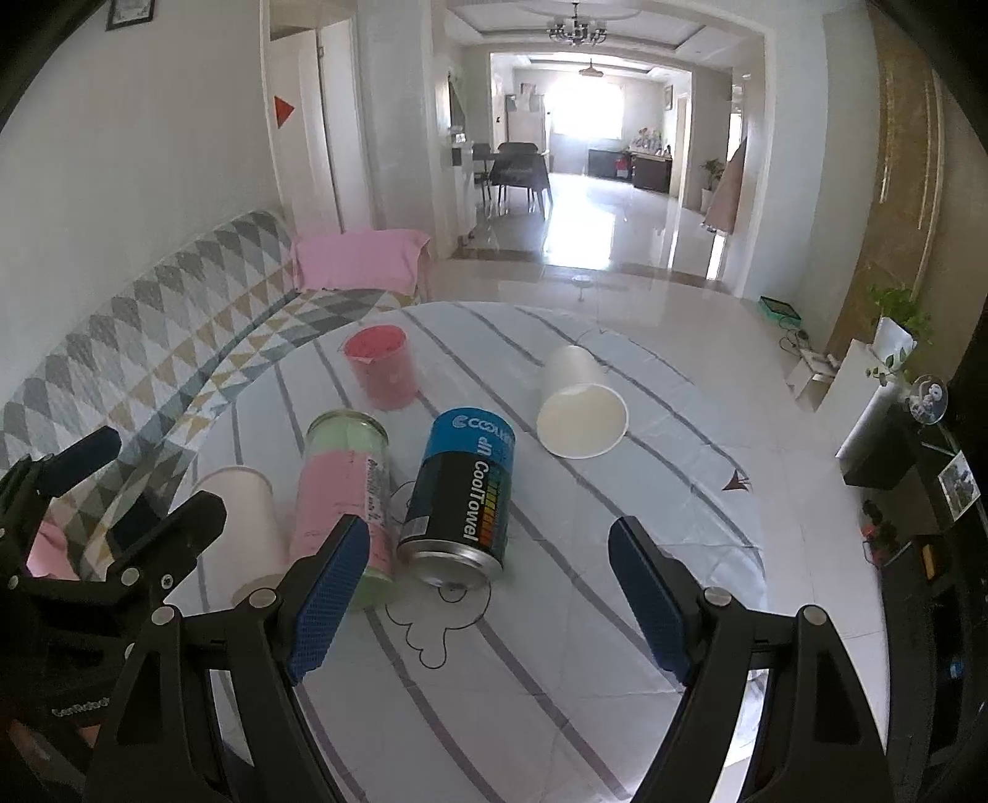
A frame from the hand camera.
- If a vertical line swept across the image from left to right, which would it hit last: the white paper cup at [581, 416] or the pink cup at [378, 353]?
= the white paper cup
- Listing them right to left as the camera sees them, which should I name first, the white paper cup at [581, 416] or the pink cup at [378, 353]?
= the white paper cup
